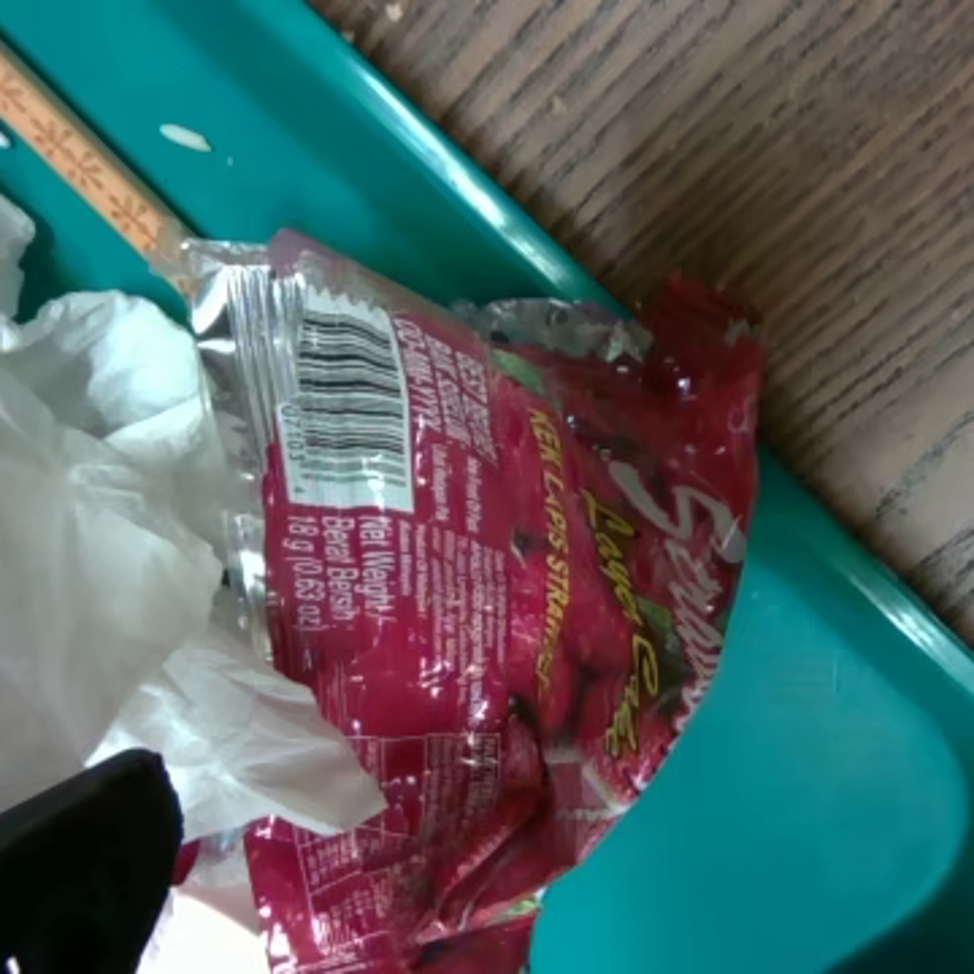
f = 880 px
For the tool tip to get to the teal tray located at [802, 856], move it 3.7 centimetres right, 5.5 centimetres down and 4.1 centimetres forward.
